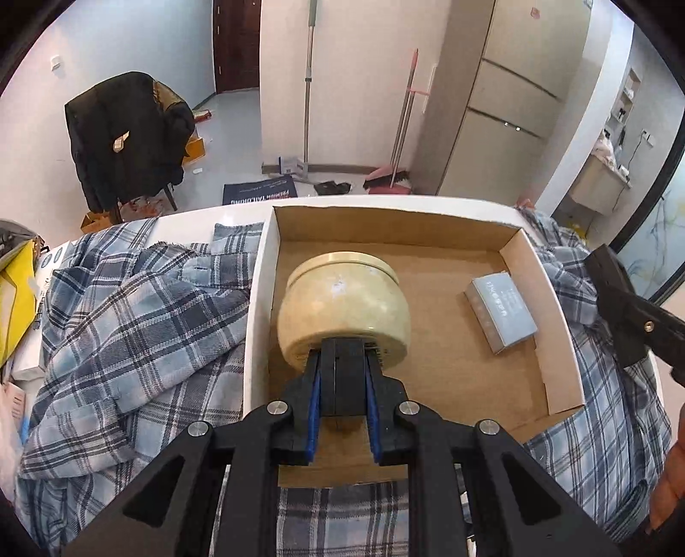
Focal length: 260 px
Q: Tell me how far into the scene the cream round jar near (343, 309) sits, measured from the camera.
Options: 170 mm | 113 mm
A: 113 mm
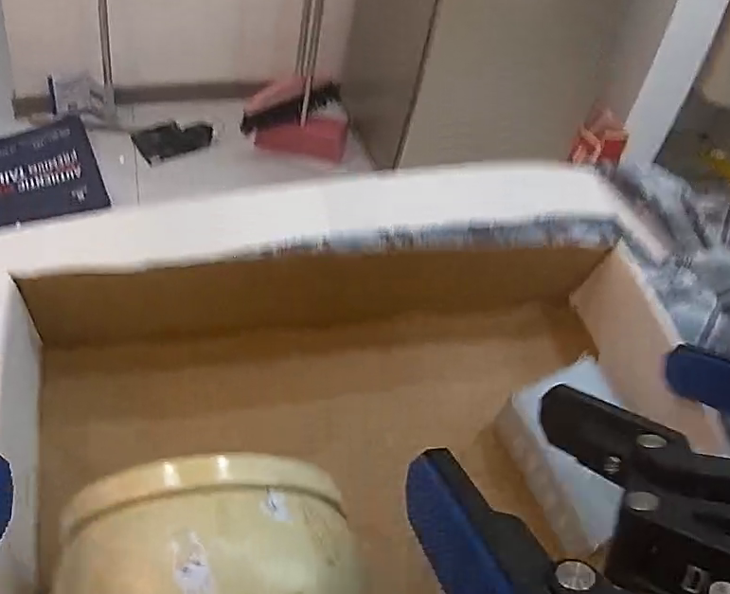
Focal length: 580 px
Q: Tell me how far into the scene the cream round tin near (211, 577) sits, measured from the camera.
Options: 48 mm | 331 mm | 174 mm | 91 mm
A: 91 mm
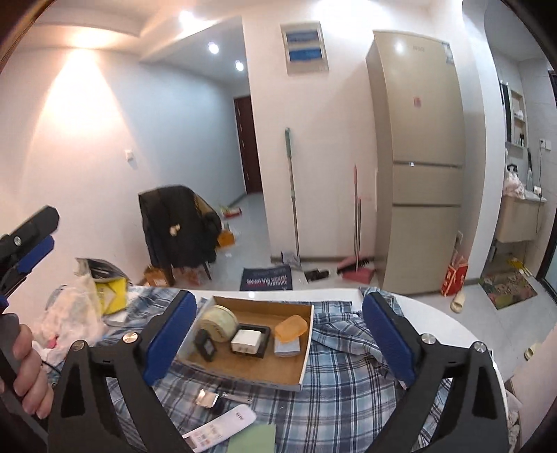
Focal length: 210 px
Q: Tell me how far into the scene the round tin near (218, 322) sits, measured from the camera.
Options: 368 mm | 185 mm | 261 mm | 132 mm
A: 368 mm
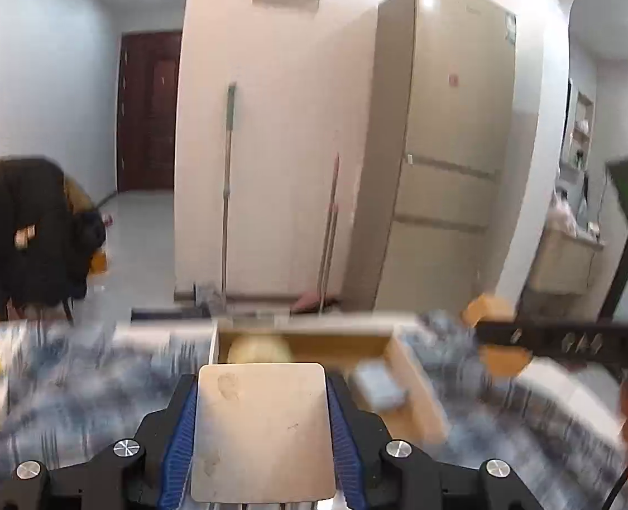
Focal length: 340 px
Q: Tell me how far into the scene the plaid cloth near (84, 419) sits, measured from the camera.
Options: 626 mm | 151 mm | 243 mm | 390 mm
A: 243 mm
